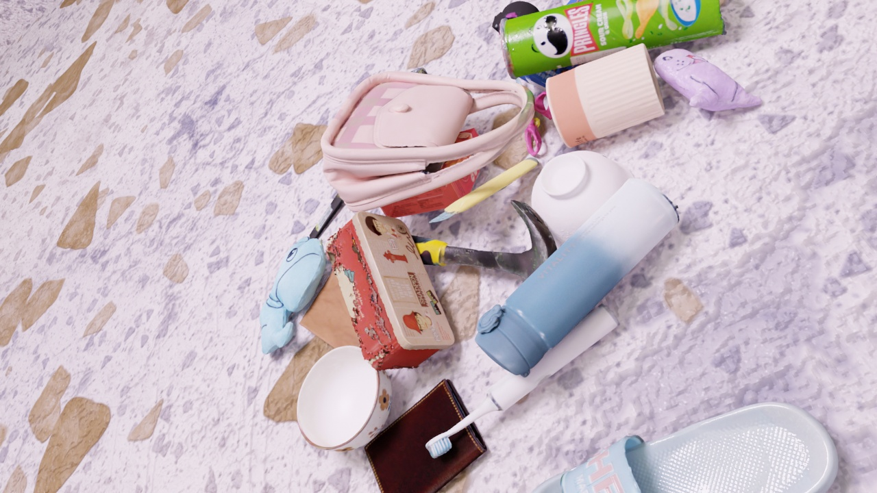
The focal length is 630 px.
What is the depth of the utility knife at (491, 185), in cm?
70.1
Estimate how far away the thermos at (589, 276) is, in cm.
58.9
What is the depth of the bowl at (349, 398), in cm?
69.4
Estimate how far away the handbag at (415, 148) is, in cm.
71.9
